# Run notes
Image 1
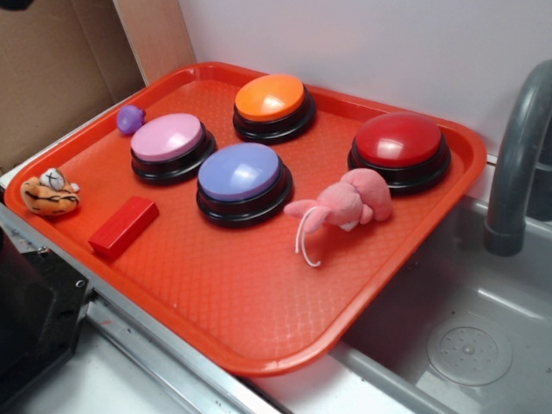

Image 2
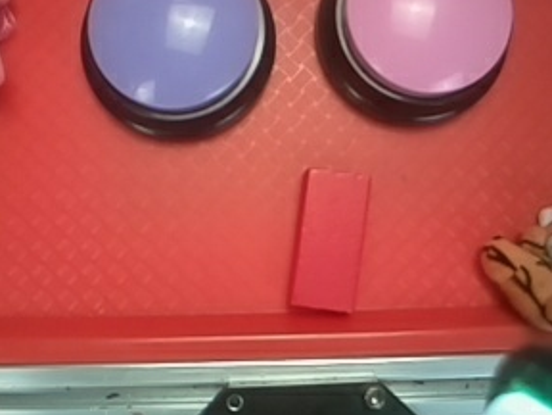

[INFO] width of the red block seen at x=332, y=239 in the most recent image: 0.030 m
